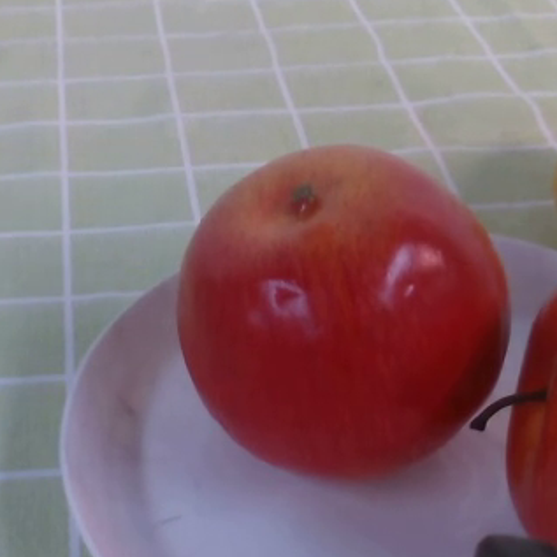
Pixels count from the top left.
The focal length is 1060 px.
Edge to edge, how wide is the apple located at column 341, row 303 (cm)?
Probably around 7.8 cm.
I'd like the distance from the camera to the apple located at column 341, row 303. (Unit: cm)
Close to 22.7 cm.
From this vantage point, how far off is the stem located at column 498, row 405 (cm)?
Maybe 24.8 cm.
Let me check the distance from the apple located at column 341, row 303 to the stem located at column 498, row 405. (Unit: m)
Estimated: 0.051 m.
